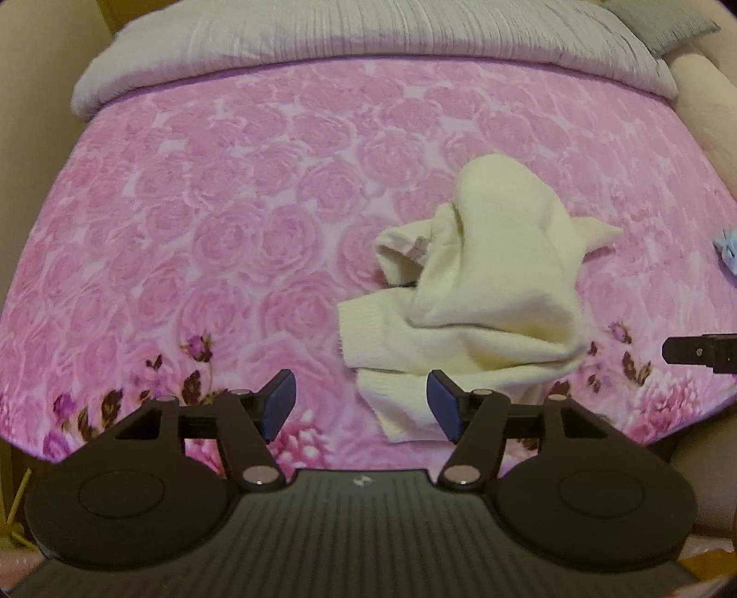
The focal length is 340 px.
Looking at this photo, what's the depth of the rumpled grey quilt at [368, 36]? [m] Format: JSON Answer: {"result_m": 0.665}
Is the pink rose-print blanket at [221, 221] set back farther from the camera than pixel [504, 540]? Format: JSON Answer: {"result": true}
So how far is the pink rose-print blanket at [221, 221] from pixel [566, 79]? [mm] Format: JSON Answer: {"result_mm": 977}
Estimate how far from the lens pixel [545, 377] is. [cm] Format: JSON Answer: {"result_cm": 29.9}
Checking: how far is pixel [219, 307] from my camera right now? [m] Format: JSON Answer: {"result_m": 0.452}
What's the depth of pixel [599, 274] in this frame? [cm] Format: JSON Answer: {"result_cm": 46.0}
